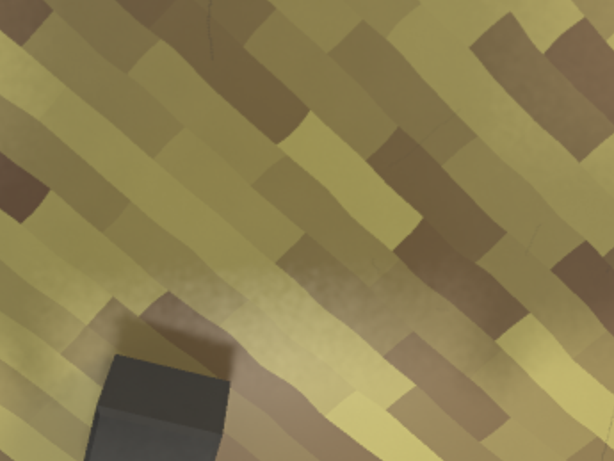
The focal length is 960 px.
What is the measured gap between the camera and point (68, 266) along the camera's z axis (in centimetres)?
18.3

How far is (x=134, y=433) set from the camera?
174mm

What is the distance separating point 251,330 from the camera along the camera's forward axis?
0.617 feet

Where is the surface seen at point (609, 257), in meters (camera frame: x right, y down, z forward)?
(0.057, 0.005, 0.180)

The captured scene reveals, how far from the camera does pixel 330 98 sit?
16.8cm

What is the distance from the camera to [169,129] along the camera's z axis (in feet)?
0.562

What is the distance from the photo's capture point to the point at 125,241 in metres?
0.180

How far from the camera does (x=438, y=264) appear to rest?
0.182 m

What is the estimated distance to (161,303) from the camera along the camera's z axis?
18.6cm

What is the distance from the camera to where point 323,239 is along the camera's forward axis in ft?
0.590
